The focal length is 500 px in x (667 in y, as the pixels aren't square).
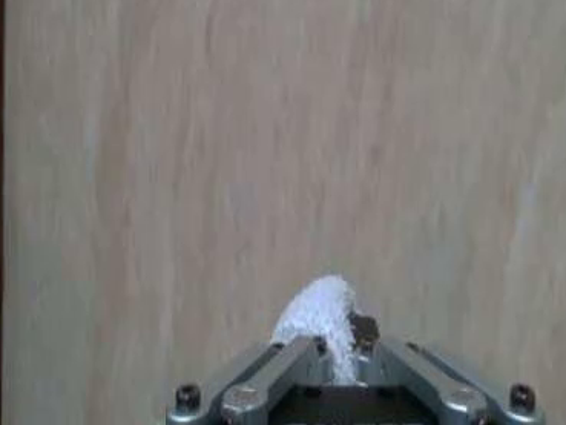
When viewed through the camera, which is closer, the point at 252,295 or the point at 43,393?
the point at 252,295

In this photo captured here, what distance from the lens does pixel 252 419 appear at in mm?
129

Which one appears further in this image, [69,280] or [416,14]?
[69,280]

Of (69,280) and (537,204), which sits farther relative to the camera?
(69,280)

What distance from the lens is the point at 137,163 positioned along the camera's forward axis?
350mm

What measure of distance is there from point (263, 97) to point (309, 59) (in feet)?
0.116

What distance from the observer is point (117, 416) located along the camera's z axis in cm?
40.6

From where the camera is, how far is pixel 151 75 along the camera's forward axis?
1.092 ft

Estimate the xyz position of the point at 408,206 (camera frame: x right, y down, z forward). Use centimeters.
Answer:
(7.8, -0.3, 30.7)

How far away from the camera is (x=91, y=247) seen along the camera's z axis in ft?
1.237

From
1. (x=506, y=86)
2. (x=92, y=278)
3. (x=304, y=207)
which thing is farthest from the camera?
(x=92, y=278)

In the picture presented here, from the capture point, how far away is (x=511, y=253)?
29.7cm

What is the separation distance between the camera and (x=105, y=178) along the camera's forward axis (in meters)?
0.361

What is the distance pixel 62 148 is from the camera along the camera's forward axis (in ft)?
1.195

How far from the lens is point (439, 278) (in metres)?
0.312

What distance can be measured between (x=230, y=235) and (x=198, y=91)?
0.076m

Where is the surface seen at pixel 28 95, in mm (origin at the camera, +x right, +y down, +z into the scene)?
(-181, -63, 362)

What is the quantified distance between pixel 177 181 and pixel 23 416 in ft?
0.720

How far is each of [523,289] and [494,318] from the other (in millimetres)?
23

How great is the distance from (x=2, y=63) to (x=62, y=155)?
62mm

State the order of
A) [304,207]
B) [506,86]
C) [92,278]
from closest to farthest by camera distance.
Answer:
1. [506,86]
2. [304,207]
3. [92,278]

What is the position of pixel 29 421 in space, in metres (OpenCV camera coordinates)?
(-0.209, 0.129, 0.433)

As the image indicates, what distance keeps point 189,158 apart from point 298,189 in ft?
0.250
